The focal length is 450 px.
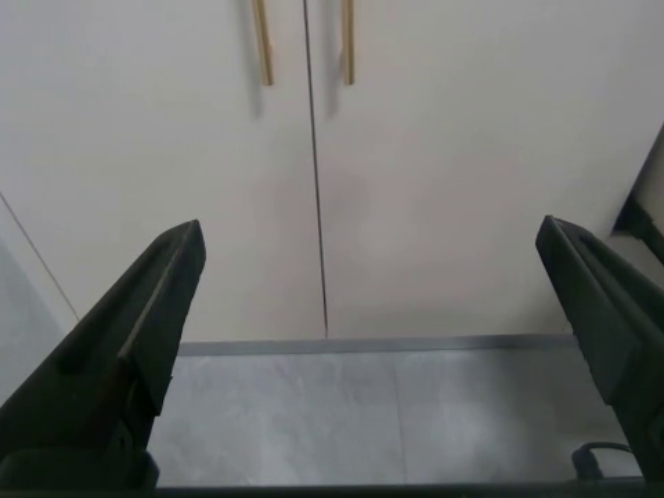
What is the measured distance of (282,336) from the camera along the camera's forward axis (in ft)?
2.402

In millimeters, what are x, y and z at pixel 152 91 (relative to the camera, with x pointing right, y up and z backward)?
(-188, 164, -476)

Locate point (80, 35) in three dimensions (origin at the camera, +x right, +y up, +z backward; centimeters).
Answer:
(-24.3, 20.7, -44.0)

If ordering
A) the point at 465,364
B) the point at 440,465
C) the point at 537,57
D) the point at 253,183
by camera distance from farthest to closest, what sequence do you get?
1. the point at 465,364
2. the point at 440,465
3. the point at 253,183
4. the point at 537,57

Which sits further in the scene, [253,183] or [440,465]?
[440,465]

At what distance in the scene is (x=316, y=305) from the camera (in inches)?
27.02

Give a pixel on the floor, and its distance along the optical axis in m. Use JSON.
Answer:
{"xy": [313, 414], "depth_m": 0.787}

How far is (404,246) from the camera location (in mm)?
616

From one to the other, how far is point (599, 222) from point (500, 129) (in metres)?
0.212

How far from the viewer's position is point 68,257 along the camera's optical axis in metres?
0.626

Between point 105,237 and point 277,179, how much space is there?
251 millimetres

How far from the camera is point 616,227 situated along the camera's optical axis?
617mm

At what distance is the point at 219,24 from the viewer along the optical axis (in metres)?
0.432

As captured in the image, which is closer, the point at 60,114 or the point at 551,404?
the point at 60,114

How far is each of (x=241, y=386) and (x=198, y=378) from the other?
0.277 ft

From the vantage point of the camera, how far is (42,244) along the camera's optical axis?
611mm

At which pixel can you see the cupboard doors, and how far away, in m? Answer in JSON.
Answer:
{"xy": [313, 152], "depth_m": 0.520}

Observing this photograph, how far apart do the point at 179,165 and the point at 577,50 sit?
0.445m

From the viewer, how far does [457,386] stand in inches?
32.14
